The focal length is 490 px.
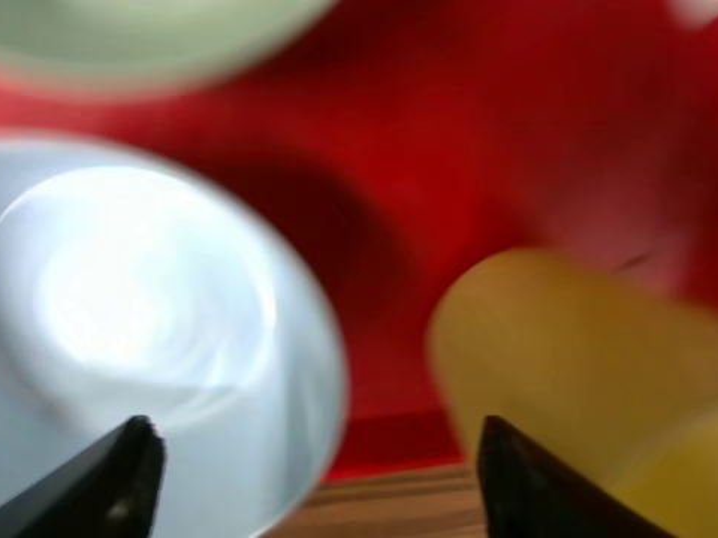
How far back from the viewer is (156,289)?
0.143m

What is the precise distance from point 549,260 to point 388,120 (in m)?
0.065

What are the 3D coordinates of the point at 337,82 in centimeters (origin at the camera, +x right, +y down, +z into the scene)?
(-0.6, -5.0, 13.1)

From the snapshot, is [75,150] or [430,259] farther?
[430,259]

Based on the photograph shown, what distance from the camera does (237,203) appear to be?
139 mm

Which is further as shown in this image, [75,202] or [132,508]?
[75,202]

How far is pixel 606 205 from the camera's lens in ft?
0.531

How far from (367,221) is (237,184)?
0.040 m

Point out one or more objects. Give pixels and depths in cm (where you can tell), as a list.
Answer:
- pale blue-white bowl (97, 313): 14.3 cm
- yellow cup (590, 372)
- green bowl (97, 30): 11.5 cm

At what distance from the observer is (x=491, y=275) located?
151 millimetres

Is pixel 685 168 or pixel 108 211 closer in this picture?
pixel 108 211

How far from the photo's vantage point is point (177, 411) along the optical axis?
0.158 meters

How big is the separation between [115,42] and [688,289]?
0.199 m

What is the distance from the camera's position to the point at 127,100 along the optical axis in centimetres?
12.3

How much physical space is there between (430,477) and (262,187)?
0.447 ft

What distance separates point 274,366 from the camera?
0.523 feet

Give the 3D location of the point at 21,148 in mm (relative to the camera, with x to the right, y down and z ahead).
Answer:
(-89, -32, 121)

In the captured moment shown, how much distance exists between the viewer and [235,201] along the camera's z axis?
0.456 feet
